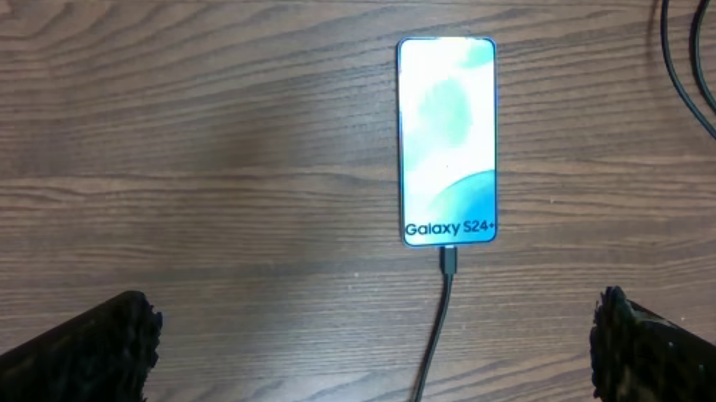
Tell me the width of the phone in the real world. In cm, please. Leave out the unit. 7.4
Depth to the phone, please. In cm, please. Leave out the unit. 34.6
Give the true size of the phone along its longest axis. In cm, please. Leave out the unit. 15.6
